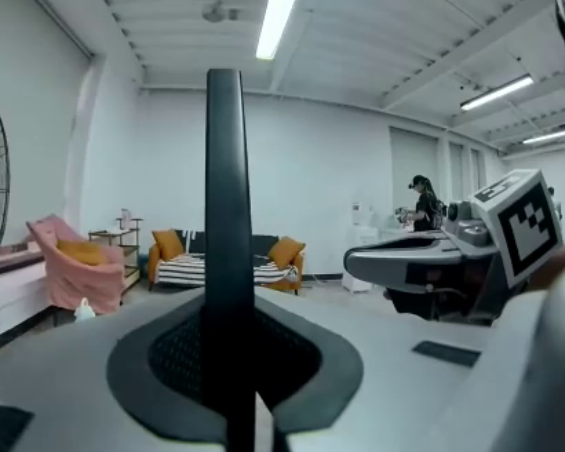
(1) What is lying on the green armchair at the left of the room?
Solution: The armchair is pink; an orange cushion is on it.
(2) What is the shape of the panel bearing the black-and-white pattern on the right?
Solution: Square
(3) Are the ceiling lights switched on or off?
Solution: Switched on
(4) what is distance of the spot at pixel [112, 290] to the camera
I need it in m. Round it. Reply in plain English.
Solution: From the lens, the spot at pixel [112, 290] is about 1.1 m away.
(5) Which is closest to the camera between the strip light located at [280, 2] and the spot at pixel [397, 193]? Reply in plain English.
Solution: For the strip light located at [280, 2] versus the spot at pixel [397, 193], closer to the camera is the strip light located at [280, 2].
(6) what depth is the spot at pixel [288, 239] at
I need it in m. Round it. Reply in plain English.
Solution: The camera is separated from the spot at pixel [288, 239] by 2.7 m.
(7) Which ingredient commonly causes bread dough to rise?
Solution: Yeast
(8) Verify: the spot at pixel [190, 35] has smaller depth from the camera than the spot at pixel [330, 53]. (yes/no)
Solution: Yes
